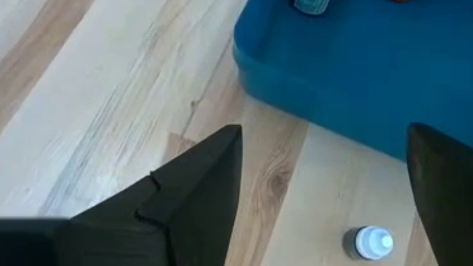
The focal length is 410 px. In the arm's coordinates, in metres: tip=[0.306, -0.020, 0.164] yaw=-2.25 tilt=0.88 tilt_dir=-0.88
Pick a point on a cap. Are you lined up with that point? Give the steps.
Cap: at (370, 243)
Where the gripper would land if lowered vertically: (244, 232)
Error right in the image ≈ 0.066 m
Error up in the image ≈ -0.008 m
Image right, in the arm's axes = (cos(yaw), sin(yaw)) = (cos(-2.25), sin(-2.25)) = (-0.628, -0.778)
Image up, in the arm's axes = (-sin(yaw), cos(yaw)) = (0.778, -0.628)
Move = error right × image right + error up × image up = 0.066 × (-0.628, -0.778) + (-0.008) × (0.778, -0.628) = (-0.048, -0.046) m
Goal = tip + move = (0.306, -0.020) + (-0.048, -0.046) = (0.258, -0.066) m
Length of the move = √((-0.048)² + (-0.046)²) = 0.066 m
Lined up (within 0.02 m)? 0.066 ≥ 0.02, so no
